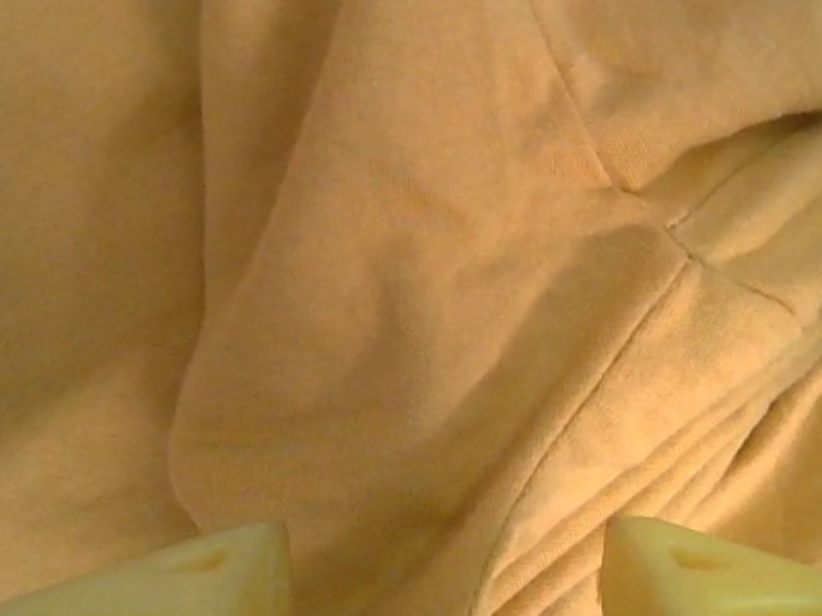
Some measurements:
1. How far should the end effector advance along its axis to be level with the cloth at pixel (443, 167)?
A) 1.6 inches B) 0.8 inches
A)
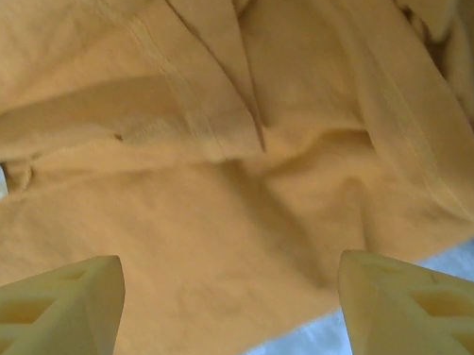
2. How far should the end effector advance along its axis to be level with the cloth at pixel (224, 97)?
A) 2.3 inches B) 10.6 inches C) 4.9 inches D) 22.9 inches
A)
